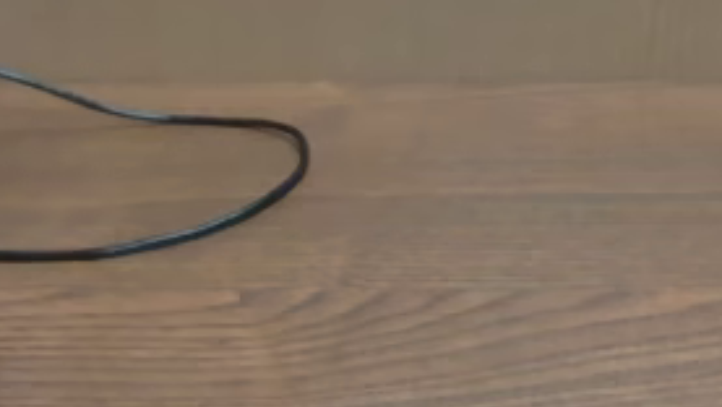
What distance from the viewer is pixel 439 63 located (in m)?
0.611

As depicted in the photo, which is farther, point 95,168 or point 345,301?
point 95,168

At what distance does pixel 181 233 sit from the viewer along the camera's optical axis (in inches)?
17.62

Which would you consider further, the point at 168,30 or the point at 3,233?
the point at 168,30

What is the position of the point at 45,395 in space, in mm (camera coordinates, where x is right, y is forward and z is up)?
(-126, 354, -77)

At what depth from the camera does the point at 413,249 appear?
0.430m

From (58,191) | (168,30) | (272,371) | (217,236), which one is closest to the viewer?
(272,371)

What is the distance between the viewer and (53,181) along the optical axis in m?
0.512

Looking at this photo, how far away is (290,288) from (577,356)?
13.7 centimetres

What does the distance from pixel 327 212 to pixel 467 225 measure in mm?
77

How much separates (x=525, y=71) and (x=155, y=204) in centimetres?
28.1

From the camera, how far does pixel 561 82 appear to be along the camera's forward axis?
60.4 cm

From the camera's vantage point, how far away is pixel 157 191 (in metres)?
0.493

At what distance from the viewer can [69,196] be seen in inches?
19.37

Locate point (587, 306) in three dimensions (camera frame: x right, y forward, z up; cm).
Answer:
(10.5, 38.2, -4.7)

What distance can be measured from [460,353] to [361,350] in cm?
4.2

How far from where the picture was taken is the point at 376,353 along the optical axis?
364 millimetres

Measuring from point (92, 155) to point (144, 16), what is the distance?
0.126 meters

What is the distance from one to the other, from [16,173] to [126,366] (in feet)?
0.673

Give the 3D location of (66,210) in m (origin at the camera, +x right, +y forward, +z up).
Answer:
(-0.159, 0.480, -0.004)

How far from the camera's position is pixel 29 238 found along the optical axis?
458 mm

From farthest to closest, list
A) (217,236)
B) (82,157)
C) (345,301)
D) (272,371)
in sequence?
1. (82,157)
2. (217,236)
3. (345,301)
4. (272,371)

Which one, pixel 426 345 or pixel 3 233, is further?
pixel 3 233
